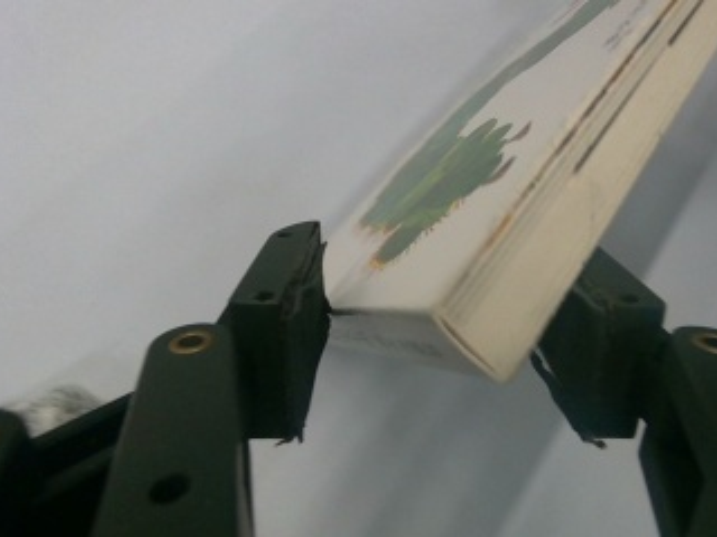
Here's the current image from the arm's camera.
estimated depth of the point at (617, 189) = 8.7 cm.
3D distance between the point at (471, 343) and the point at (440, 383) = 10.6 cm.
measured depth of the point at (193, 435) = 6.1 cm.
